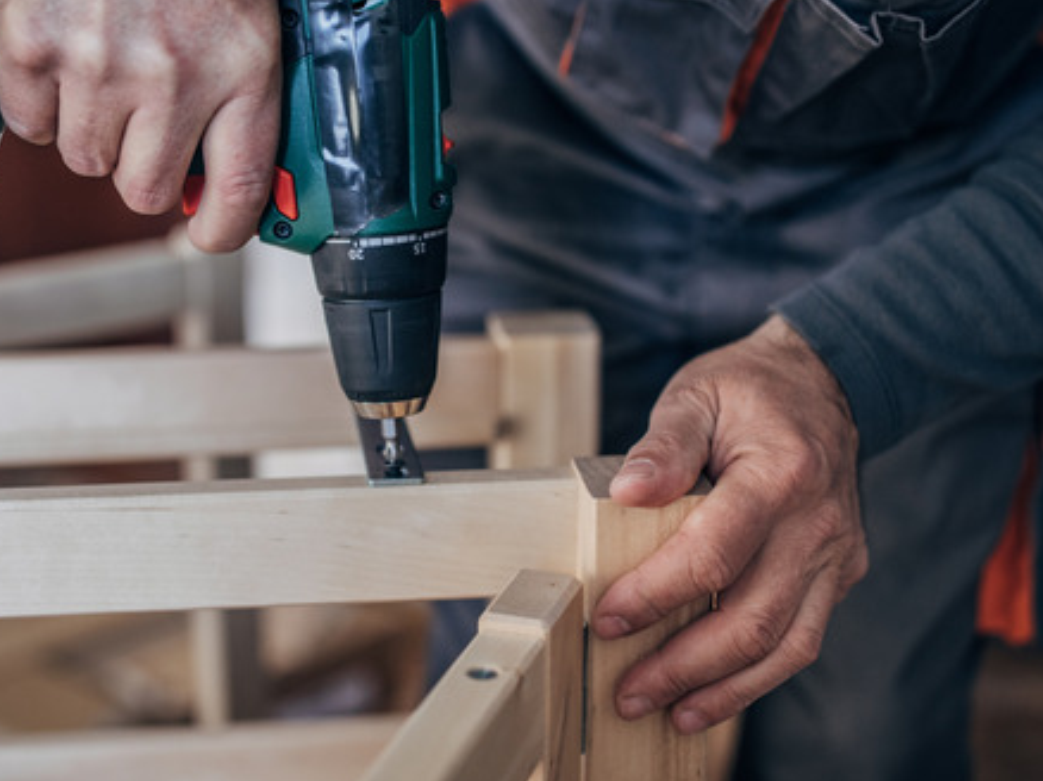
the drill chuck depth estimate (mm) = 552
depth of the cordless drill (mm) = 545
the point at (110,415) distance from viewpoint (mm) = 673
